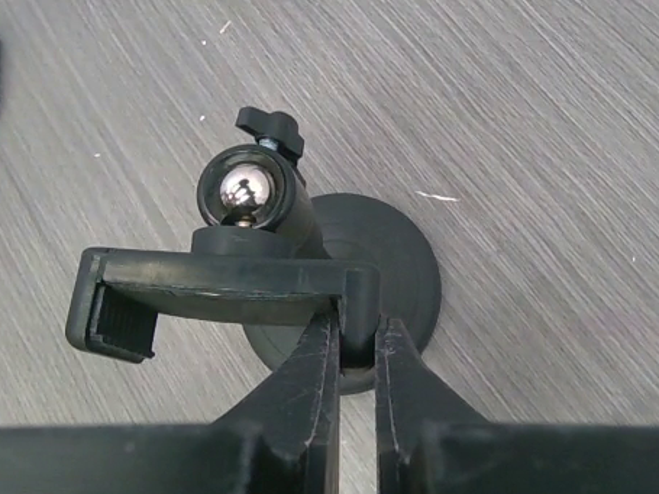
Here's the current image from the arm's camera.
Taking depth into account, the spot at pixel x=161, y=384 and the spot at pixel x=34, y=317 are 9.5 cm apart.
The distance from the camera to the spot at pixel x=626, y=310 comes out to 28.9 cm.
The distance from the camera to the spot at pixel x=365, y=454 comes out to 29.6 cm.
Depth-wise, of the spot at pixel x=34, y=317 and the spot at pixel x=606, y=302, the nearer is the spot at pixel x=606, y=302.
The depth of the spot at pixel x=161, y=384 is 32.8 cm.
The spot at pixel x=372, y=403 is at a depth of 30.3 cm.
